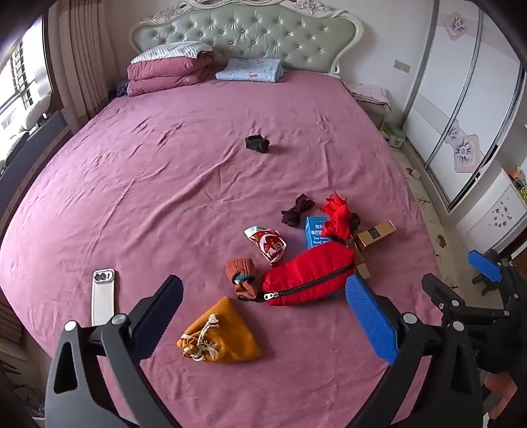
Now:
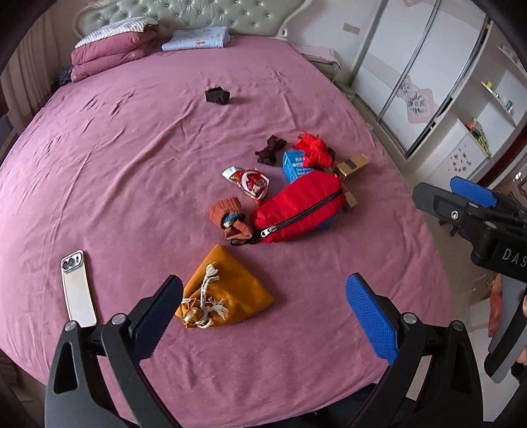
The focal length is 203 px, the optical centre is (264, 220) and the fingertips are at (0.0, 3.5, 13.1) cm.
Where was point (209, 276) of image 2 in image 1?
[210, 323]
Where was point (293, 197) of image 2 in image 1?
[303, 266]
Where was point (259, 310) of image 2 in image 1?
[247, 359]
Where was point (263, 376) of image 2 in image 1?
[235, 409]
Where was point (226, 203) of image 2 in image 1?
[240, 263]
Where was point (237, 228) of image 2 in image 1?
[245, 287]
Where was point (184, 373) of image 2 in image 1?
[172, 388]
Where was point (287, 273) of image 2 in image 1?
[282, 334]
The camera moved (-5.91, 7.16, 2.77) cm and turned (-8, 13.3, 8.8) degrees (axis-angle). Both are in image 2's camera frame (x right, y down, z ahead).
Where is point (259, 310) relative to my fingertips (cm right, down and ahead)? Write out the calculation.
In image 1: (247, 359)
Lens distortion: large, but it has little effect on this depth
With the camera's turn undone = (247, 359) rotated by (8, -13.3, -8.8) degrees = (220, 329)
Shift in x = 220 - 259 = -39 px
Pixels from centre = 220 - 264 = -44 px
Depth = (focal length × move right - pixels from centre × move ahead) / shift = (203 × (-5.91) - (-44) × 2.77) / (-39) = (-1199.73 - (-121.88)) / (-39) = -1077.85 / (-39) = 27.6 cm
Right of the camera ≈ -0.7 cm
Down from the camera ≈ 13.3 cm
From the fingertips = (right, down, depth) - fingertips = (-0.7, 13.3, 27.6) - (0.0, 3.5, 13.1) = (-0.7, 9.8, 14.5) cm
Between the fingers? no
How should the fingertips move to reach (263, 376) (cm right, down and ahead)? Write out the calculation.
In image 1: (235, 409)
Lens distortion: large, but it has little effect on this depth
With the camera's turn undone = (235, 409) rotated by (8, -13.3, -8.8) degrees = (217, 374)
Shift in x = 217 - 263 = -46 px
Pixels from centre = 217 - 264 = -47 px
Depth = (focal length × move right - pixels from centre × move ahead) / shift = (203 × (-5.91) - (-47) × 2.77) / (-46) = (-1199.73 - (-130.19)) / (-46) = -1069.54 / (-46) = 23.3 cm
Right of the camera ≈ -0.2 cm
Down from the camera ≈ 22.9 cm
From the fingertips = (right, down, depth) - fingertips = (-0.2, 22.9, 23.3) - (0.0, 3.5, 13.1) = (-0.2, 19.4, 10.2) cm
Between the fingers? no
